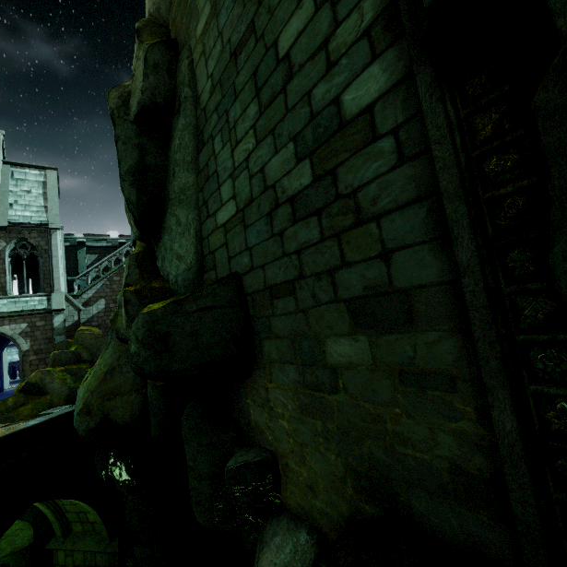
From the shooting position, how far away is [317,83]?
411 centimetres

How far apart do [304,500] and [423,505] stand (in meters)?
2.38

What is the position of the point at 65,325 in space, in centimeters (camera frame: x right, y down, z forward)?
(-1670, 325, 2251)

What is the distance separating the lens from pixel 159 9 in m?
9.30

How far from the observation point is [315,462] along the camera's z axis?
467cm

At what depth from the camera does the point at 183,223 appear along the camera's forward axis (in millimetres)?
8360

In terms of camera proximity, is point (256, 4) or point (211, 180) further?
point (211, 180)

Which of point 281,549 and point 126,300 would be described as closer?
point 281,549

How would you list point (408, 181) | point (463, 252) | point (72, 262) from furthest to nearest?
point (72, 262)
point (408, 181)
point (463, 252)

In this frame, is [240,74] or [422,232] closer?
[422,232]

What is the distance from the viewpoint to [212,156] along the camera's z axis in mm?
7048

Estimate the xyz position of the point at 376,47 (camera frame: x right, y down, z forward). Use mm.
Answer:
(1062, -2691, 3337)

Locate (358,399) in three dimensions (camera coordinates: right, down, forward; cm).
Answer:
(98, 152, 389)

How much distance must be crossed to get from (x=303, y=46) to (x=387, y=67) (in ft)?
5.69

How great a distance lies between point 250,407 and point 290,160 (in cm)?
494

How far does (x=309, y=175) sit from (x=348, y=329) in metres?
2.31

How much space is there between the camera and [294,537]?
16.0 feet

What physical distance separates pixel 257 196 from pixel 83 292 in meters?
24.4

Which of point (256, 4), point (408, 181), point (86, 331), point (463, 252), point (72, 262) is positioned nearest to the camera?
point (463, 252)

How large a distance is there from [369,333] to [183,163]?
7.10m

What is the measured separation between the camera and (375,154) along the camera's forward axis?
344 centimetres

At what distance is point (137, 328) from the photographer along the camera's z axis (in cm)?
678

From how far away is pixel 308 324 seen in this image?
181 inches
